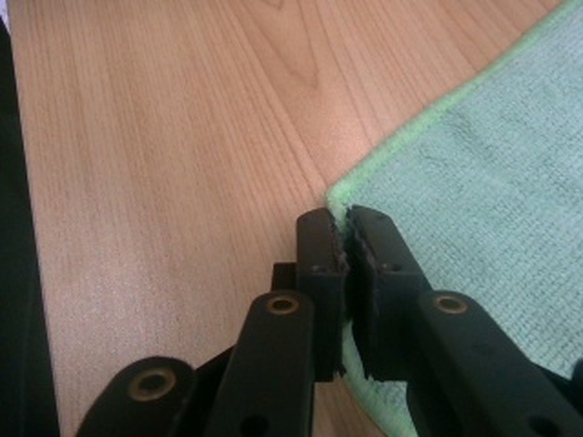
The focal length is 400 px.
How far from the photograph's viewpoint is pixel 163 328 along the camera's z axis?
11.1 centimetres

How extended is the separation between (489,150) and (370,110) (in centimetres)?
4.0

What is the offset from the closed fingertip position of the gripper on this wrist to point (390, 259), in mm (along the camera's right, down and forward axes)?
(7, 2, -35)

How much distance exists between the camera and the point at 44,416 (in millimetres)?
117

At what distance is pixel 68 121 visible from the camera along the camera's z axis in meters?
0.139

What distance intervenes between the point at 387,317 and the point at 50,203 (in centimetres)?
11.1

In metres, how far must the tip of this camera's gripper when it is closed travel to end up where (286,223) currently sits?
0.017

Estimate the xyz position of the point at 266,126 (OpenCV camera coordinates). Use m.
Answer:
(-0.008, -0.031, 0.133)

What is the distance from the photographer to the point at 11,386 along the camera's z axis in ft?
0.396

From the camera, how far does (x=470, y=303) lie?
6.8cm

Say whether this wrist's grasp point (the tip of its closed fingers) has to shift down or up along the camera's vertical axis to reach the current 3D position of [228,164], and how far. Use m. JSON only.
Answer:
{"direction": "up", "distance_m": 0.024}

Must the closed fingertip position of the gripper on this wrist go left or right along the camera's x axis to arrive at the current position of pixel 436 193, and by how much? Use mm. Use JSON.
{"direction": "right", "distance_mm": 32}

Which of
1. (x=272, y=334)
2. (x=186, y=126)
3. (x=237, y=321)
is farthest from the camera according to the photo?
(x=186, y=126)

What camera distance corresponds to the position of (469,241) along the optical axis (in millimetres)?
104

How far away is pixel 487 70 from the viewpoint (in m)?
0.135

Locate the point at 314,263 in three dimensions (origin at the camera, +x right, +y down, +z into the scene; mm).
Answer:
(5, 9, 78)

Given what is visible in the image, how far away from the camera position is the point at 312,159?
12.7 centimetres

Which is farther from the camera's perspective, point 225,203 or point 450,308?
point 225,203

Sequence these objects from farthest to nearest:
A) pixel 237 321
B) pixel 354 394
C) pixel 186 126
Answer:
pixel 186 126 > pixel 237 321 > pixel 354 394

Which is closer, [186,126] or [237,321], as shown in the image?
[237,321]

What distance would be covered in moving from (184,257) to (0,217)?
0.083m

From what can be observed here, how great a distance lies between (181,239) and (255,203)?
0.082 ft

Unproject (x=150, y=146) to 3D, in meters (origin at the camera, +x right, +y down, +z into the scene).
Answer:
(-0.047, -0.024, 0.133)

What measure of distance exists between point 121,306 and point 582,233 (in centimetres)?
13.5

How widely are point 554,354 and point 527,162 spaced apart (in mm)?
63

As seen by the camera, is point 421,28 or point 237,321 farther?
point 421,28

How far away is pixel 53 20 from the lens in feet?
0.516
